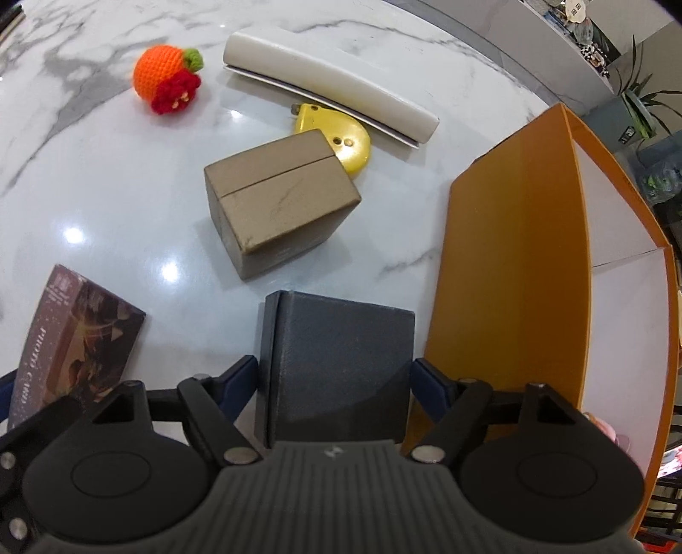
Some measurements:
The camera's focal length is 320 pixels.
**Question:** I need to know: is the tan box seen at (281, 200) over 2.9 inches from the camera?
**Answer:** yep

**Question:** How far does the camera sit from point (434, 539) in inches?
**Answer:** 1.4 inches

**Question:** Range to the tall orange open box seen at (512, 255) in inches?
**Answer:** 5.8 inches

